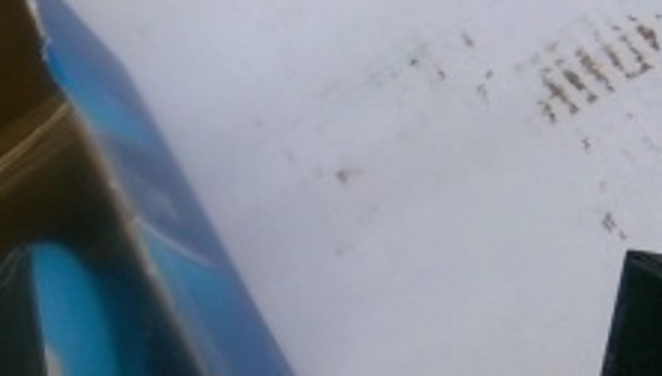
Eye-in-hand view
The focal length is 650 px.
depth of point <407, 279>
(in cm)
around 36.3 cm
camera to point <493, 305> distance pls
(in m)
around 0.359 m
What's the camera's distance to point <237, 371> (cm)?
around 23.1 cm
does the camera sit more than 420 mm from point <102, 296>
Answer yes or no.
no
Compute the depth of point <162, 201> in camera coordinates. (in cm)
around 26.9 cm
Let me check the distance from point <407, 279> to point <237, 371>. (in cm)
around 15.3 cm
